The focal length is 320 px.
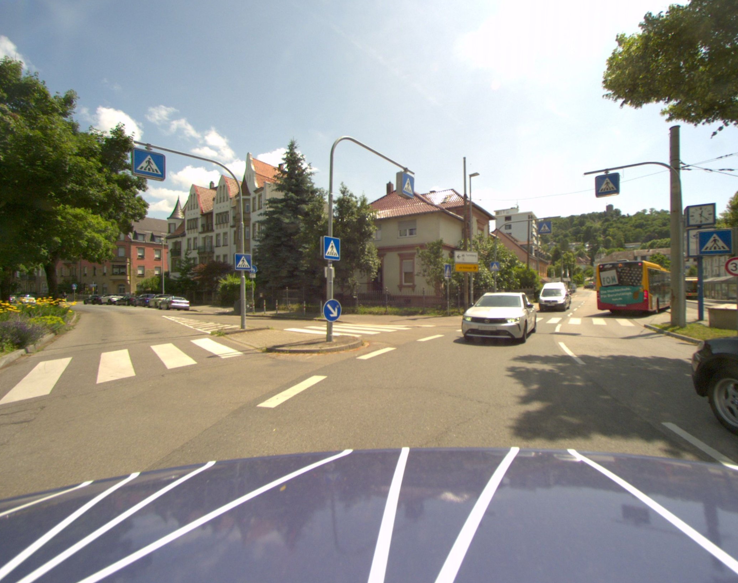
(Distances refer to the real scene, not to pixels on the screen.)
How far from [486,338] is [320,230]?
14834 mm

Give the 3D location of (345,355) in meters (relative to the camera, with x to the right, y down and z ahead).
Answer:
(-0.50, 1.57, 8.18)

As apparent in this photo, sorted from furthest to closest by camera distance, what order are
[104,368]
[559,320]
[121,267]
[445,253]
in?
1. [121,267]
2. [445,253]
3. [559,320]
4. [104,368]

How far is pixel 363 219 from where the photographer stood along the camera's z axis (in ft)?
66.3

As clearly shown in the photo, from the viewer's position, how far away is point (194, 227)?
5520cm

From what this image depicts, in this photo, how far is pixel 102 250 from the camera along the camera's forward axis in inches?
972

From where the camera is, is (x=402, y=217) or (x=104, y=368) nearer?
(x=104, y=368)

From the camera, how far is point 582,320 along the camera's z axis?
16.2 meters

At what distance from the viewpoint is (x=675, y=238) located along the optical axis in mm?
10788

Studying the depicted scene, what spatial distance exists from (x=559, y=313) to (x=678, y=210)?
11653 millimetres

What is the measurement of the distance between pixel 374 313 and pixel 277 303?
34.8 feet

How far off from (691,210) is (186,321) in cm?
2667

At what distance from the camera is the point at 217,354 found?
356 inches

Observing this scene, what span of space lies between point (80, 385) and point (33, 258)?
14266mm

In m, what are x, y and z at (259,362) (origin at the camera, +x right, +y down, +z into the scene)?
(-2.39, 1.60, 7.72)

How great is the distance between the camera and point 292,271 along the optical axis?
28.3 metres

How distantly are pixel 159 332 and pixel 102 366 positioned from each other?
6.85 m

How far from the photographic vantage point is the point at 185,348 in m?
10.3

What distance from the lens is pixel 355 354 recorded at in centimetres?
833

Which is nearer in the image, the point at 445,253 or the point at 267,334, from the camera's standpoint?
the point at 267,334

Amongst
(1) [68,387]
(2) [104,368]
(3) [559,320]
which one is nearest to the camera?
(1) [68,387]

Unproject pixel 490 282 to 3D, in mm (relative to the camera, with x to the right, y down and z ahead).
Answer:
(9055, -693, 22740)

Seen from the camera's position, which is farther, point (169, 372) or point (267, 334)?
point (267, 334)
